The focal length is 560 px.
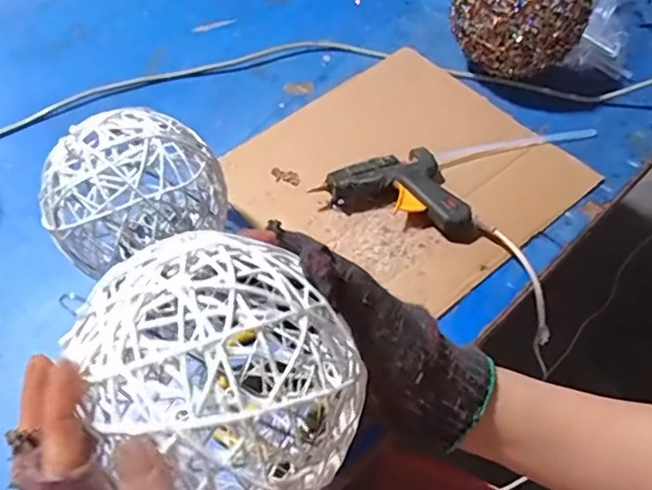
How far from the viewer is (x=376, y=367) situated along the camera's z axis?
0.996 ft

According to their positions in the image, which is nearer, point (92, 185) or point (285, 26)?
point (92, 185)

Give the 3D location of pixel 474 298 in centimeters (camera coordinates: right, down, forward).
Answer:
(13.8, 4.9, 52.1)

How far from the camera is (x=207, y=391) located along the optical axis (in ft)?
0.759

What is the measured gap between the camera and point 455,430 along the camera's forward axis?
0.315 m

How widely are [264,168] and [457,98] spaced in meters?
0.244

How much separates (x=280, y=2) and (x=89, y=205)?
1.672 ft

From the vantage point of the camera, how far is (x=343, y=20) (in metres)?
0.785

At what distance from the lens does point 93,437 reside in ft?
0.778

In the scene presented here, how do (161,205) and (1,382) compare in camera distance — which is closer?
(161,205)

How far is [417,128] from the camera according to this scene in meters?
0.656

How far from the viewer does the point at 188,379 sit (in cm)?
23.2

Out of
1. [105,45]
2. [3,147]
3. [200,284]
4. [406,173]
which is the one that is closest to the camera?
[200,284]

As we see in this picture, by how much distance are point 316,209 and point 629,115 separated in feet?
1.279

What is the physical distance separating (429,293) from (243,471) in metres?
0.315

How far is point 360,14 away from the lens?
31.11 inches

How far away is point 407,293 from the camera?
0.520 meters

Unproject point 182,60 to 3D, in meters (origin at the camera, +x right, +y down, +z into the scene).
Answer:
(-0.190, -0.245, 0.746)

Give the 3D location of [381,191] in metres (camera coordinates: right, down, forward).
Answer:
(0.056, -0.054, 0.571)

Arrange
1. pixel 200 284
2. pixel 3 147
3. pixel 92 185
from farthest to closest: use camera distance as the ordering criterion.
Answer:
pixel 3 147
pixel 92 185
pixel 200 284

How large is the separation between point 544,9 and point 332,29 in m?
0.298

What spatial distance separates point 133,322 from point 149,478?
64 mm

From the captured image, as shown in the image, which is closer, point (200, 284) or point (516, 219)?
point (200, 284)
